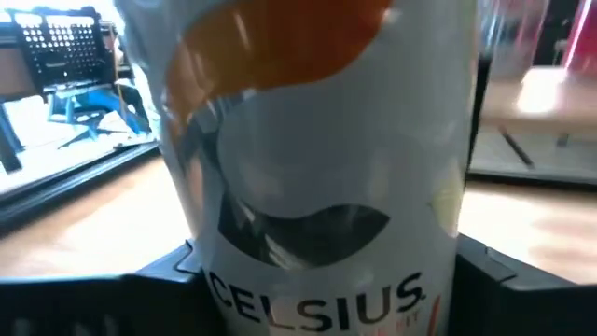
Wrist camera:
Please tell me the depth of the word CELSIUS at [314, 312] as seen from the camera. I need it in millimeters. 58mm
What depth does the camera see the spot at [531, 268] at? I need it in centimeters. 6.5cm
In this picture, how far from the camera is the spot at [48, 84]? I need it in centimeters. 175.2cm
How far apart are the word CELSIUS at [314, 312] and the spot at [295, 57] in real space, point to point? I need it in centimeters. 4.6cm
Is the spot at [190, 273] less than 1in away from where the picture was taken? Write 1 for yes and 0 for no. 0
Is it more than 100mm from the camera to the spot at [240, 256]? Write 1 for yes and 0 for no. 0
